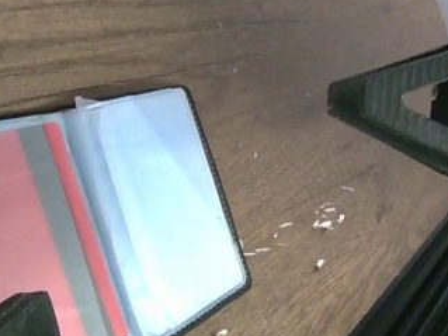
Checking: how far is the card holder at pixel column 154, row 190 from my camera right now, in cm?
~23.4 cm
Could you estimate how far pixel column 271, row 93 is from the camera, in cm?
~33.1 cm
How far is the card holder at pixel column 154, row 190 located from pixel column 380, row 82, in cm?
~10.2 cm
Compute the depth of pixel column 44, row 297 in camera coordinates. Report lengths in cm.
~9.7 cm
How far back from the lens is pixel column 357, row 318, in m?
~0.344 m
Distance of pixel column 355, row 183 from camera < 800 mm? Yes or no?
yes
